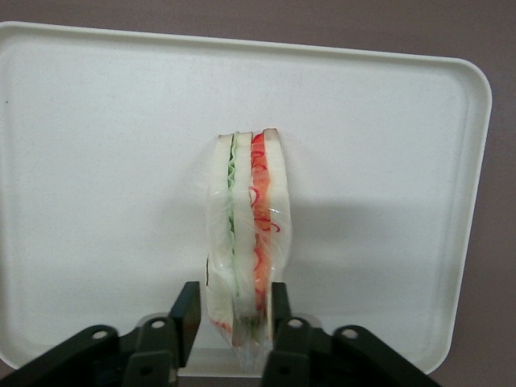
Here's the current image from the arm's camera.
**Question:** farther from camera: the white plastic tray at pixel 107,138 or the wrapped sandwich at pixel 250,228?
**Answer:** The white plastic tray

